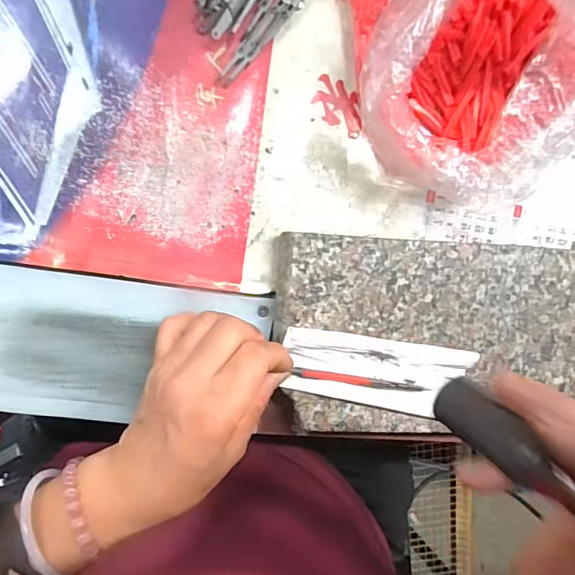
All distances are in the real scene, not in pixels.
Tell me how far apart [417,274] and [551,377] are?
0.128m

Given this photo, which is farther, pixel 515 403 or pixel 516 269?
pixel 516 269

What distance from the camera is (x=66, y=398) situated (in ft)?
0.900

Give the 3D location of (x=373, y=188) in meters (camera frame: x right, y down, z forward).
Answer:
(0.059, -0.070, 0.322)

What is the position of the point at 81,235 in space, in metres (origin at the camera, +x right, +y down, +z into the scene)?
(-0.134, -0.033, 0.277)

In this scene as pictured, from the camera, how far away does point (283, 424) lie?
1.024ft

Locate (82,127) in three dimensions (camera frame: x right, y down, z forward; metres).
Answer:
(-0.131, -0.102, 0.275)

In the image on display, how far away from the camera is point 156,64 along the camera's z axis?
0.284 m

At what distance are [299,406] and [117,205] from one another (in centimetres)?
17.8

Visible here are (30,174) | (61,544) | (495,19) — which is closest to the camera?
(61,544)

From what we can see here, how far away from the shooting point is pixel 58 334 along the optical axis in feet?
0.884

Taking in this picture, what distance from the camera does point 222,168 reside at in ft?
0.972

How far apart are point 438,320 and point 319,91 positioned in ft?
0.583

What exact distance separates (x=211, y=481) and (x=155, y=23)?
0.282 meters

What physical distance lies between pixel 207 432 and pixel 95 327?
0.110m

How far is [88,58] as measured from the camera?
274 mm

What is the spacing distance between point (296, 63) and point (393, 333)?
195mm

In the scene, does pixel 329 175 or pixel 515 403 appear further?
pixel 329 175

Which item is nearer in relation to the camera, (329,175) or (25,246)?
(25,246)

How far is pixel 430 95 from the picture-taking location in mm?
321

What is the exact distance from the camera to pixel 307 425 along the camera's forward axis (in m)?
0.295

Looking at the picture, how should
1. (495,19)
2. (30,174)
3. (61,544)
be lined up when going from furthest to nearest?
(495,19), (30,174), (61,544)

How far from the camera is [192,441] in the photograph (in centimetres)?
22.2
